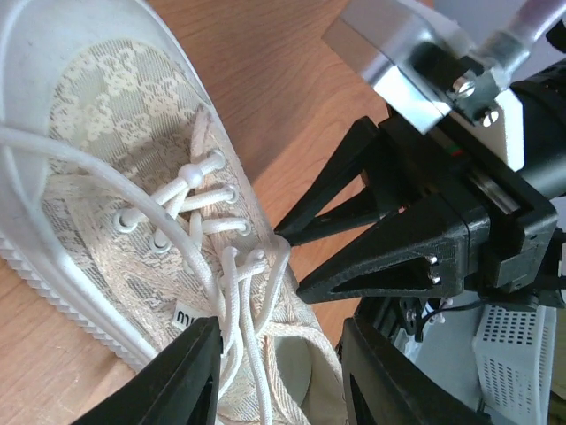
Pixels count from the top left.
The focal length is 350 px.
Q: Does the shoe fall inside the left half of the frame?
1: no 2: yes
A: 2
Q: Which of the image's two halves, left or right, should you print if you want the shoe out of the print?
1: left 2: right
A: 2
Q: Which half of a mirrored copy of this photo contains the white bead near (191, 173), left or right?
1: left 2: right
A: 2
